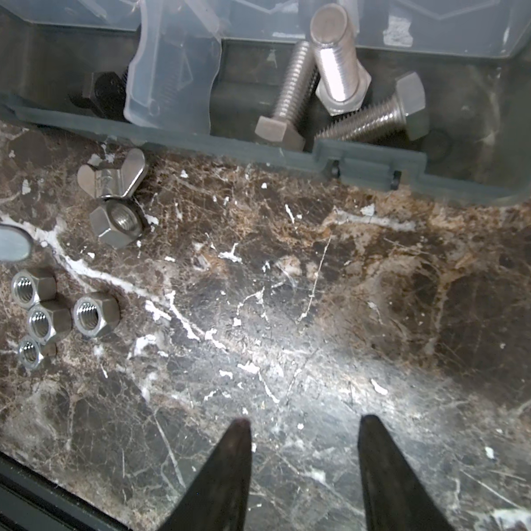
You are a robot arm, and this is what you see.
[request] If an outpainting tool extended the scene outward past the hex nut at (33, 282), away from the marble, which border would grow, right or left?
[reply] left
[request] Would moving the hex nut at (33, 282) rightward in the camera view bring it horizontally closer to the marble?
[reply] yes
